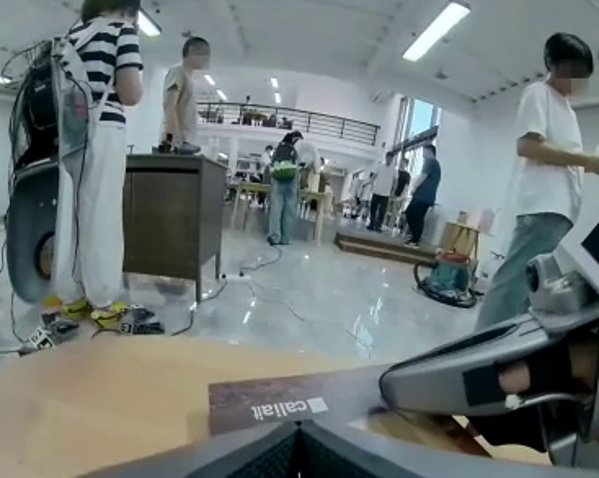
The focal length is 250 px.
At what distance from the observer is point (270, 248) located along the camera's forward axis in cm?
284.6

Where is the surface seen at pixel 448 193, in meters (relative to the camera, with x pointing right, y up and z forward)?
(2.620, 0.907, 4.131)

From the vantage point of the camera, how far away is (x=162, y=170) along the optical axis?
1.148m

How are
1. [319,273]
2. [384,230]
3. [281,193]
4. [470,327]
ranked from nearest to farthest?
[470,327] → [319,273] → [281,193] → [384,230]

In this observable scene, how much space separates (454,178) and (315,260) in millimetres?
3140

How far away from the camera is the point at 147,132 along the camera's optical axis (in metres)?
3.826

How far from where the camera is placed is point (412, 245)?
12.725ft

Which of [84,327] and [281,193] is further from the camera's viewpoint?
[281,193]

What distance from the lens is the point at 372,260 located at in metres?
3.226

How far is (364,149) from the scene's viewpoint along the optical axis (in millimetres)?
5272

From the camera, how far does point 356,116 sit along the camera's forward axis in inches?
202.33

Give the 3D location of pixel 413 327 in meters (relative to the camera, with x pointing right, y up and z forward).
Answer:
(0.744, -0.539, 1.429)

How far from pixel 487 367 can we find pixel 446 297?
2.316 m

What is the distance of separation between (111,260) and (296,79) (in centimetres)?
512.6

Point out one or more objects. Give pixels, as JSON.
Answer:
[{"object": "book", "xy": [273, 408]}]

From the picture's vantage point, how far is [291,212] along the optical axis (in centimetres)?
321.6

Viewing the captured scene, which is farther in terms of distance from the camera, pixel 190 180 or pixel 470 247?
pixel 470 247

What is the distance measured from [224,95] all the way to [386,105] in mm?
3353
